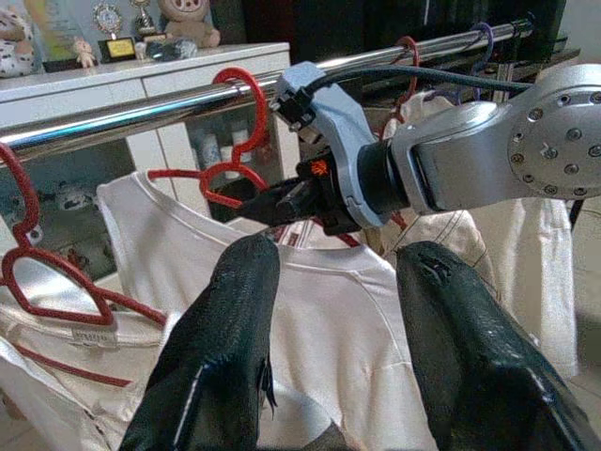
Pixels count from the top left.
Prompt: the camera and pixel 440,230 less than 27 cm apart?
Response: No.

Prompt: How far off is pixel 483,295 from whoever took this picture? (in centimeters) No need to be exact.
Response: 7 cm.

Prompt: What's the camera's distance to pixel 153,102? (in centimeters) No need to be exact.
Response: 25 cm.

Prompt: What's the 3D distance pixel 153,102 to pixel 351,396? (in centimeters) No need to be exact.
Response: 28 cm.

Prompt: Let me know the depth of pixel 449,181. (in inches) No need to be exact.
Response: 8 in.

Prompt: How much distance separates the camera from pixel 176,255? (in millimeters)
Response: 371 mm.

